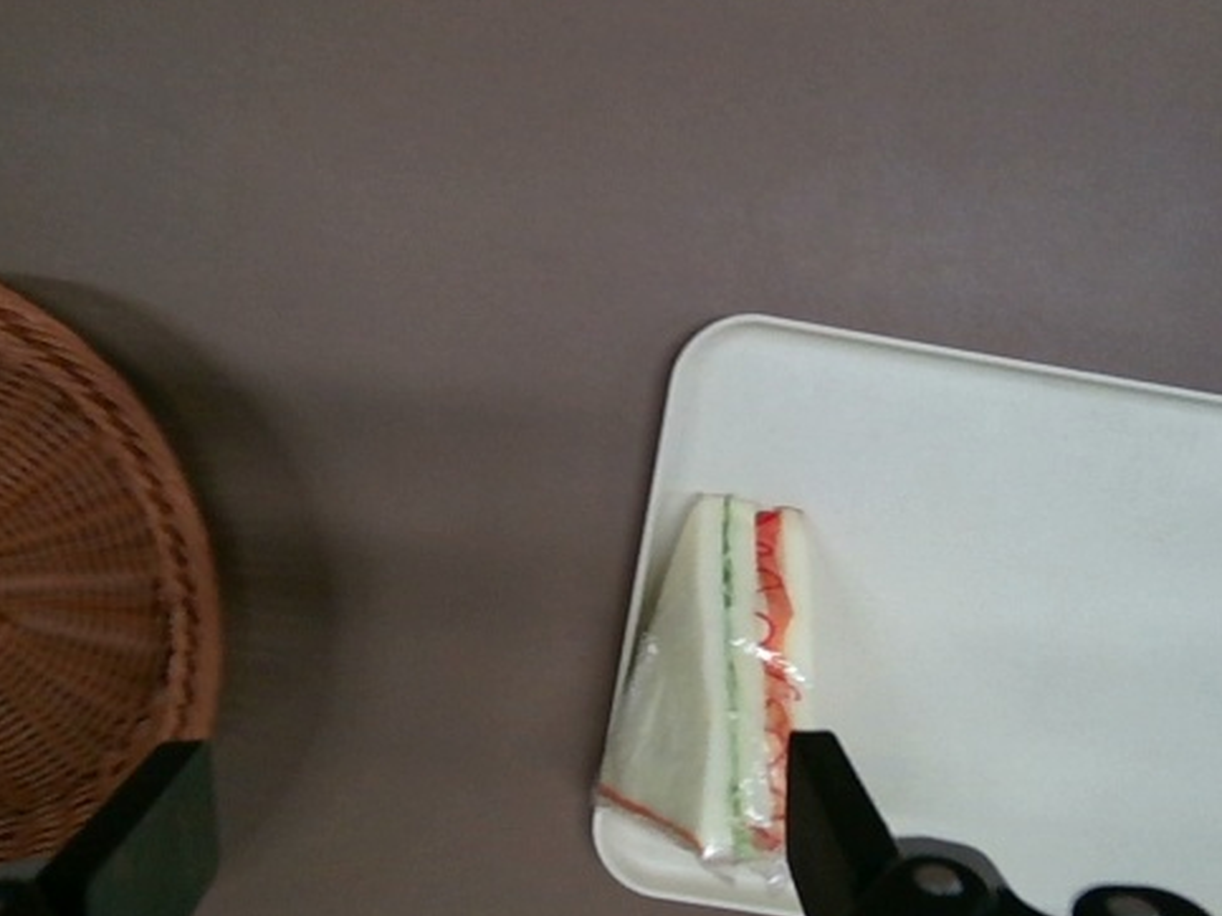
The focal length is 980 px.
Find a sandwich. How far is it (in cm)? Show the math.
Position in the image: (714, 679)
Edge pixels: (685, 845), (753, 505)
Size in pixels = sqrt((753 - 685)**2 + (845 - 505)**2) = 347 px
True size ~ 14.3 cm
Depth = focal length * true size / size in pixels = 980 * 14.3 / 347 = 40.4 cm
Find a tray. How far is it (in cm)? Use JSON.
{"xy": [1079, 641], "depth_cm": 43.5}
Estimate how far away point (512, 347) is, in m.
0.422
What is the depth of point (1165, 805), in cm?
44.4
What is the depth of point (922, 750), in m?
0.442
